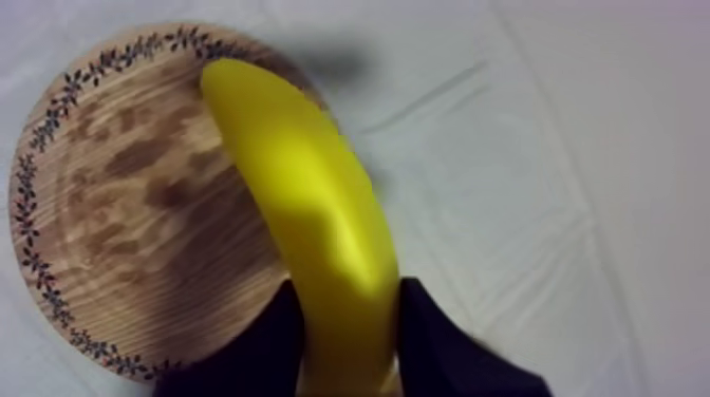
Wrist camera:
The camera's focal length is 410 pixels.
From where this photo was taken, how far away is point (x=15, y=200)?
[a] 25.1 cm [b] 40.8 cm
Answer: [a] 25.1 cm
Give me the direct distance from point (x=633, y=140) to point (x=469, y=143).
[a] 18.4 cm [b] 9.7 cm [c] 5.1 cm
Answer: [a] 18.4 cm
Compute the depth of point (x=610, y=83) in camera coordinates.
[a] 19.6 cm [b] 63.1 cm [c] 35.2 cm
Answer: [c] 35.2 cm
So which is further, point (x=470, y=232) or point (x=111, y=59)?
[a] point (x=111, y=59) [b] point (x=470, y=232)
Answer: [b] point (x=470, y=232)
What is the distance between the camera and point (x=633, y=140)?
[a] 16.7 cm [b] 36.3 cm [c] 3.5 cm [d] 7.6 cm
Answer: [b] 36.3 cm
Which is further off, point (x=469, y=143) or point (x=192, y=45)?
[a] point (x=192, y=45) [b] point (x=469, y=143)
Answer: [b] point (x=469, y=143)
